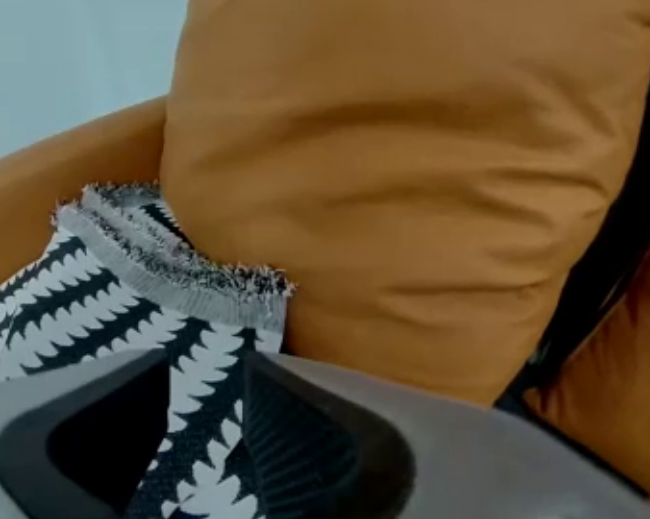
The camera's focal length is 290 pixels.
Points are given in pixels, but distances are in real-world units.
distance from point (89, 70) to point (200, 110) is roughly 33.6 inches
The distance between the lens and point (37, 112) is 21.3 inches.
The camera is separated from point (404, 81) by 6.8 inches.
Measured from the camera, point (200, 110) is 10.9 inches away.
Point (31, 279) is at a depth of 8.4 inches.
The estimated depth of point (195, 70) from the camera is 11.0 inches.
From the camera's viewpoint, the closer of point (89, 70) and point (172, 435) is point (172, 435).
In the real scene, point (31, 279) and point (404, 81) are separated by 15.7 inches, point to point.
